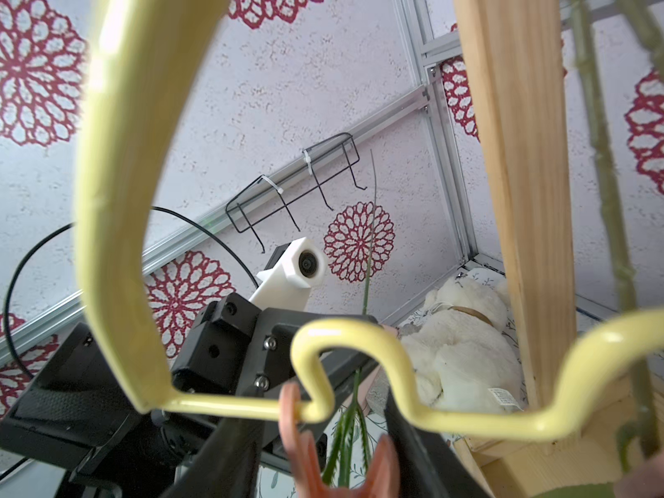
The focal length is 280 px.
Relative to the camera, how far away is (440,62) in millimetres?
501

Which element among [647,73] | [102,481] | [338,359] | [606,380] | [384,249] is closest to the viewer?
[606,380]

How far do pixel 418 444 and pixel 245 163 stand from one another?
46.5 centimetres

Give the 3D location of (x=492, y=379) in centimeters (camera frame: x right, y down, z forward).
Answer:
(20.0, 15.2, 35.5)

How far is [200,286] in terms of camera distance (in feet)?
1.655

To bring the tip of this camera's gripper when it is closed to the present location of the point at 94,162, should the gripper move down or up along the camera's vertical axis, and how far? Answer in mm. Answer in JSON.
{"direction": "up", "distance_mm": 65}

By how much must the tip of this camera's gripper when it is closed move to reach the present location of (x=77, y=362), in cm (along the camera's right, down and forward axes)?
(-13.8, 0.9, 5.4)

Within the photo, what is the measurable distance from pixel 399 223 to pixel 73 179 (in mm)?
575

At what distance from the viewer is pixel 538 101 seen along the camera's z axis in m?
0.169

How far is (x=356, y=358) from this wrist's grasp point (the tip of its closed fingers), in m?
0.033

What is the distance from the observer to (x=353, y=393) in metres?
0.128

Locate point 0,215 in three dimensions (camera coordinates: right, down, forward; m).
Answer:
(-0.457, -0.043, 0.368)

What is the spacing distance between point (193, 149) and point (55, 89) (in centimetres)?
17.1

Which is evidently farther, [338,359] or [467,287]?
[467,287]

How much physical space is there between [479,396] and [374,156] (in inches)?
15.98

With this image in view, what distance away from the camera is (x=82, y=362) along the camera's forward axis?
0.151m

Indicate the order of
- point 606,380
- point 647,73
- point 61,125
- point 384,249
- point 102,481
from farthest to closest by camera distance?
1. point 384,249
2. point 61,125
3. point 647,73
4. point 102,481
5. point 606,380

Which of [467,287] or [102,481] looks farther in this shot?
[467,287]

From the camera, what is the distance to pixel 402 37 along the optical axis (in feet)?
1.631

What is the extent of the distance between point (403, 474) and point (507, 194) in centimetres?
17.7

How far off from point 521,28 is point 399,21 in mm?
424

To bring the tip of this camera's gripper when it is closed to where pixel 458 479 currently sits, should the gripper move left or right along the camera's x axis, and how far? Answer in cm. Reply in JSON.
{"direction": "right", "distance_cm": 3.0}

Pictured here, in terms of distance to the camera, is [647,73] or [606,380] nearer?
[606,380]

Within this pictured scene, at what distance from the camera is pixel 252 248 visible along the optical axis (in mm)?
515

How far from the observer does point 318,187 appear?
49.2cm

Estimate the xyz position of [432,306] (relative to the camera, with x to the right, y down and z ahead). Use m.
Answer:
(0.180, 0.096, 0.508)

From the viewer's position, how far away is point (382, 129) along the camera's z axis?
511mm
